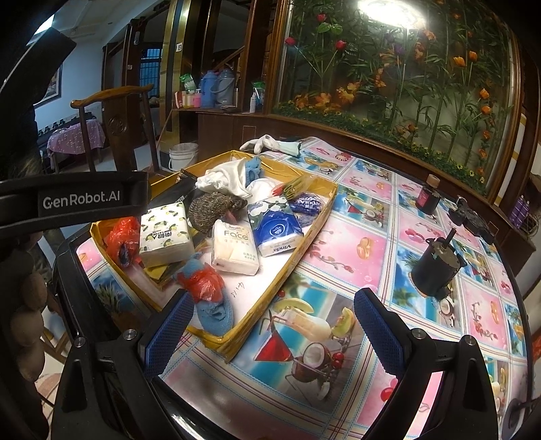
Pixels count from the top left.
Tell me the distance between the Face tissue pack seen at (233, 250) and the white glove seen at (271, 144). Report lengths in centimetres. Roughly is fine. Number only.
40
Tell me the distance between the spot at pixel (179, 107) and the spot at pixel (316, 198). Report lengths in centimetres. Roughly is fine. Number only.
203
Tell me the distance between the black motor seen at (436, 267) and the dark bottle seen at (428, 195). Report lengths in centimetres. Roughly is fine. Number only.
29
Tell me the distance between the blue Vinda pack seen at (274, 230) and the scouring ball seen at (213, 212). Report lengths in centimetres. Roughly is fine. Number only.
8
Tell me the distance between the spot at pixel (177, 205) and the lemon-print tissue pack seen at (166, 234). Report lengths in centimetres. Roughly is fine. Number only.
5
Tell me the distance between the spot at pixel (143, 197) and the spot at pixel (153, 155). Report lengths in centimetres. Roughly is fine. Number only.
116
